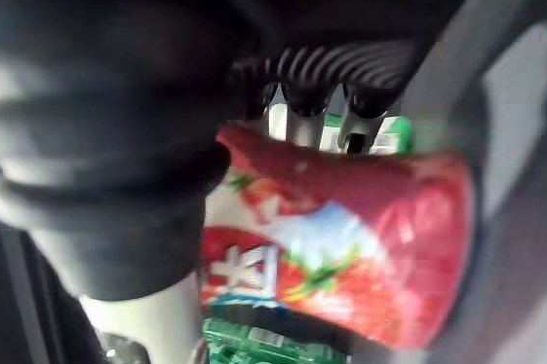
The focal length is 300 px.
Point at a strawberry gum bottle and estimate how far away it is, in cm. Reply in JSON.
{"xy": [356, 242], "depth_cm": 8.0}
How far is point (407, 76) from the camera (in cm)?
7.7
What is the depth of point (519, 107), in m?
0.064
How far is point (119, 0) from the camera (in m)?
0.037
